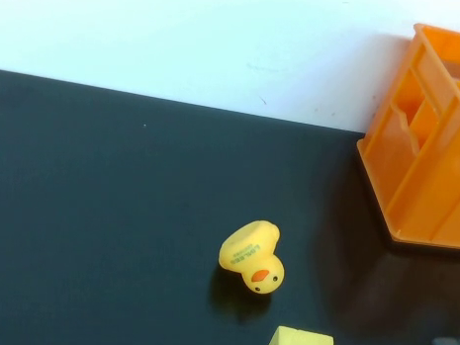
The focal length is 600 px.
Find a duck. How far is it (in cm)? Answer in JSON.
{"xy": [246, 253], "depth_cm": 42.2}
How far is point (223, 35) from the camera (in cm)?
56.2
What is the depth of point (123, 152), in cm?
52.5
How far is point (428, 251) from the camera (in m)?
0.54
